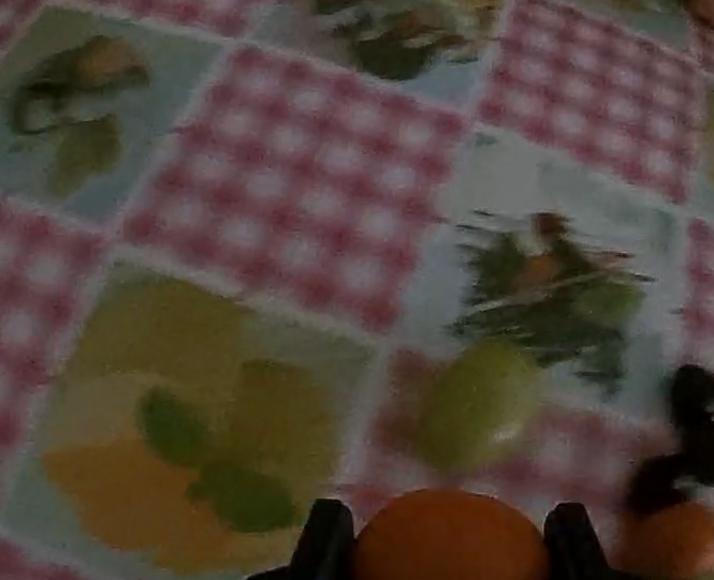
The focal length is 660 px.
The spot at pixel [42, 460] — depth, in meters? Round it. 0.22
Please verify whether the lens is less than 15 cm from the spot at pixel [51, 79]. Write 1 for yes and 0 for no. 0
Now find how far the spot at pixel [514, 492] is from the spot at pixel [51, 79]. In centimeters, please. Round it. 29
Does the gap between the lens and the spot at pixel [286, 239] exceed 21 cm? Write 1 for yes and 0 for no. 1
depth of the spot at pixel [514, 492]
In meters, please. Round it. 0.24
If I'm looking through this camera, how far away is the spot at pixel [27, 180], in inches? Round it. 11
